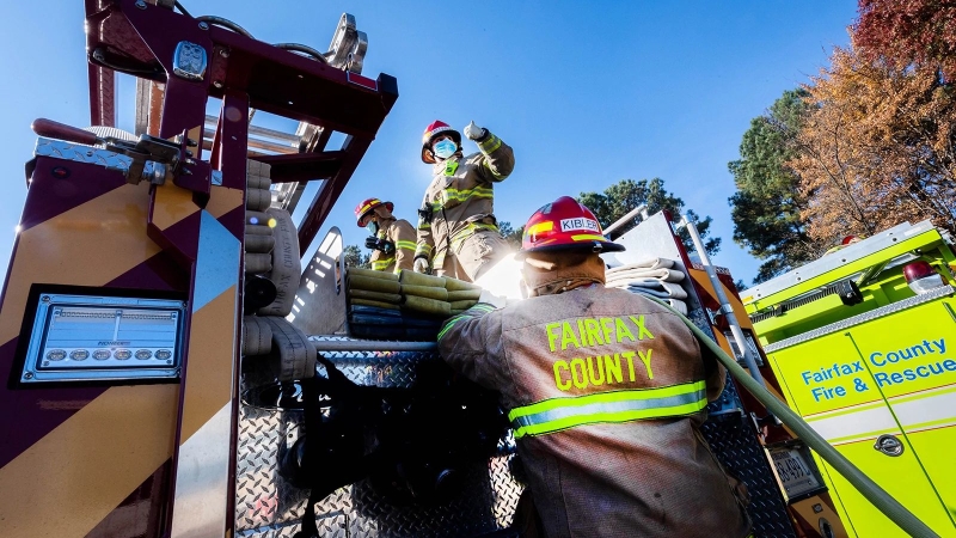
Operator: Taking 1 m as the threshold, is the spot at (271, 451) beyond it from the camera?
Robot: yes
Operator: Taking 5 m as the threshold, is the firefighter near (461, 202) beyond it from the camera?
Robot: no
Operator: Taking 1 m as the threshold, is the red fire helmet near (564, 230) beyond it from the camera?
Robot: yes
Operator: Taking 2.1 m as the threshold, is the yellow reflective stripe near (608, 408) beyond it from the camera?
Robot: no
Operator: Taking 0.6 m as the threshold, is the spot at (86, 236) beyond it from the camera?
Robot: yes
